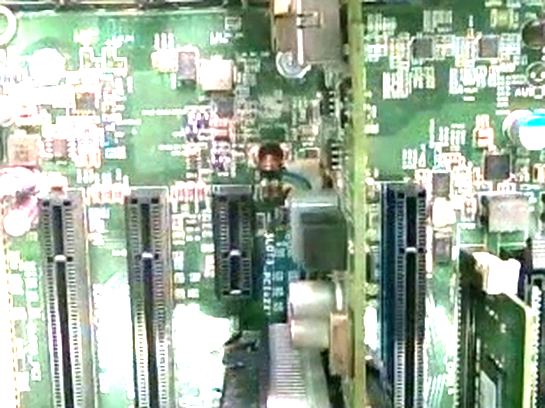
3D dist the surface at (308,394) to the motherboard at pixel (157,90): 8 centimeters
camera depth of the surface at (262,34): 16 centimeters
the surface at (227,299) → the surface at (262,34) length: 6 centimeters
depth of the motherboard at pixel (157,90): 16 centimeters
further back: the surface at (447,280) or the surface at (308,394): the surface at (447,280)
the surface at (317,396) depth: 12 centimeters
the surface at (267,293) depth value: 17 centimeters
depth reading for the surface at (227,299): 17 centimeters
